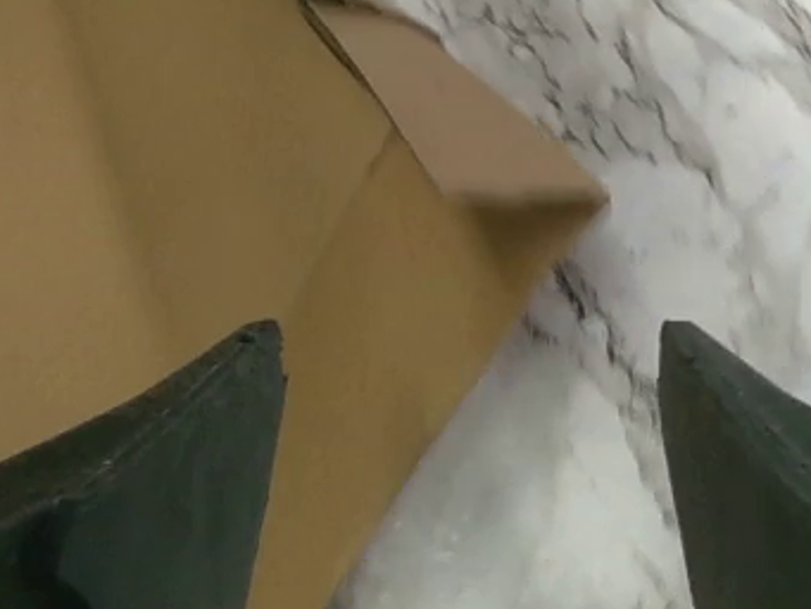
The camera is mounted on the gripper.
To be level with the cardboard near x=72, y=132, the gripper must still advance 4.6 inches.
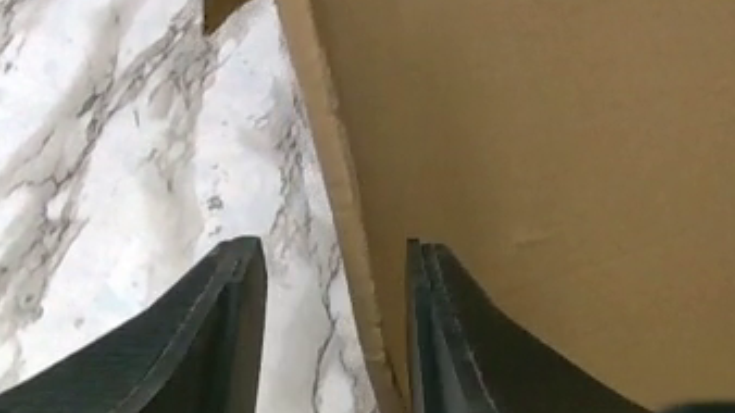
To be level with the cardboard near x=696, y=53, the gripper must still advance 2.7 inches.
